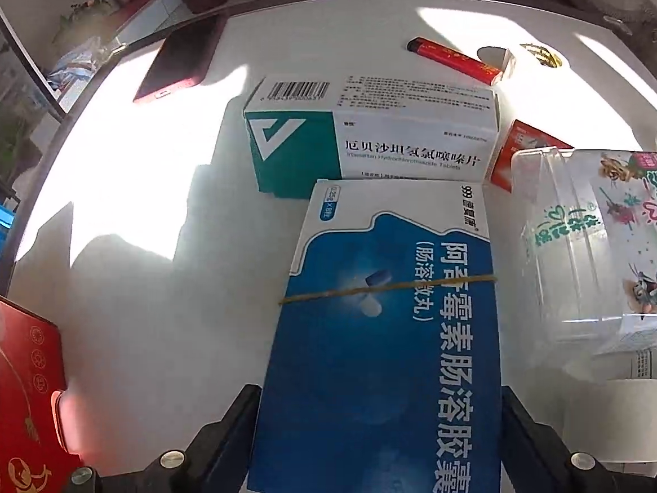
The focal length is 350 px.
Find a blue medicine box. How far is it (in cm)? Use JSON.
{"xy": [387, 337], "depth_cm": 10.6}
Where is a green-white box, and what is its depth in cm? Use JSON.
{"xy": [376, 145], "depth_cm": 13.4}
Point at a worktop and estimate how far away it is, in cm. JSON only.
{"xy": [156, 258], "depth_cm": 15.6}
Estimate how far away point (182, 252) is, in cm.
15.6
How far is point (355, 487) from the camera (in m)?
0.080
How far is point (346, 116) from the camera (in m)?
0.123
